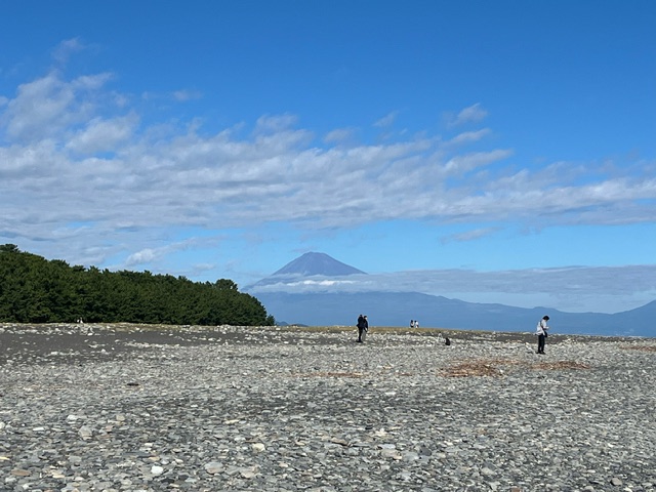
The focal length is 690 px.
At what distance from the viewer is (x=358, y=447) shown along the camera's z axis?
15.9m

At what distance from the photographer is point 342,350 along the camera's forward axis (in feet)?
169

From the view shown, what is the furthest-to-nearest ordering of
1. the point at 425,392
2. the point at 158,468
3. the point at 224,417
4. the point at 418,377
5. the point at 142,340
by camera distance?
1. the point at 142,340
2. the point at 418,377
3. the point at 425,392
4. the point at 224,417
5. the point at 158,468

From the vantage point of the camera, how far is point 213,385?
84.6 ft

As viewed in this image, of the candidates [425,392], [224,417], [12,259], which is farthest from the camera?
[12,259]

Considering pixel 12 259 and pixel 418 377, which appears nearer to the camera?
pixel 418 377

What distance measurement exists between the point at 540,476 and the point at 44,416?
498 inches

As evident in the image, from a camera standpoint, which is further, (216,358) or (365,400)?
(216,358)

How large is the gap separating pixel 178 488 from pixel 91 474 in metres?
1.86

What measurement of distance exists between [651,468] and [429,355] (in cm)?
3195

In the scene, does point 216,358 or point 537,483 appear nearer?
point 537,483

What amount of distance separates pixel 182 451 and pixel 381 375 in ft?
57.6

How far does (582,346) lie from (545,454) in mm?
52194

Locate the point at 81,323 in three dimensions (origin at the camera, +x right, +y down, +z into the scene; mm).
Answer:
(-23708, 7443, 66000)

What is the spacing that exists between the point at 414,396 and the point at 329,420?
5.54 m

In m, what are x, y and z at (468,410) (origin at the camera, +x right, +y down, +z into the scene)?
(4.37, 5.11, 21.30)

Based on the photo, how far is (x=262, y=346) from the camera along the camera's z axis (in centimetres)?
5181

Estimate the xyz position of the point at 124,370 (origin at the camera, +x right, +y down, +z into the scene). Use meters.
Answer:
(-9.61, 5.88, 32.41)

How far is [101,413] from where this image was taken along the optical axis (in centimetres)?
1881

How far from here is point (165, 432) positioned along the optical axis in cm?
1669

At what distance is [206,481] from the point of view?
1296 centimetres

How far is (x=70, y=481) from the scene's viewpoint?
12570 mm

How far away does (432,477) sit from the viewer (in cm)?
1392
